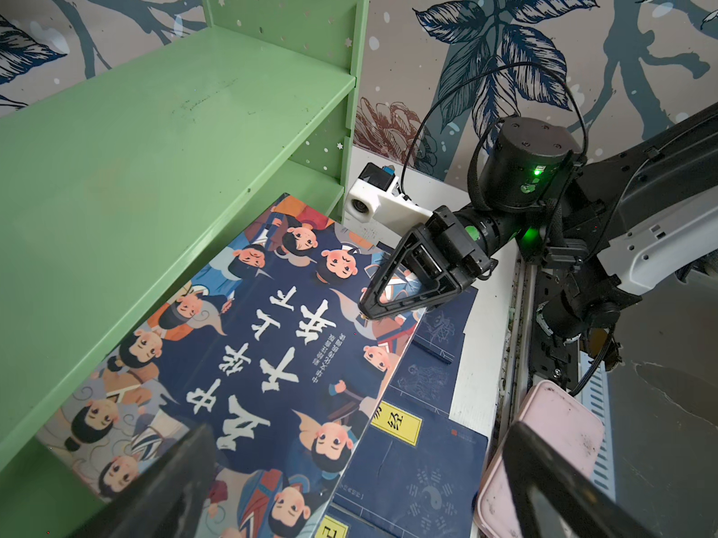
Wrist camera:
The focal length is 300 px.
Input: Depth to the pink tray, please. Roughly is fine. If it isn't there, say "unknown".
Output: Somewhere near 40 cm.
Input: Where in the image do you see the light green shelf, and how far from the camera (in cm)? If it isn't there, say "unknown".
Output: (116, 162), 21 cm
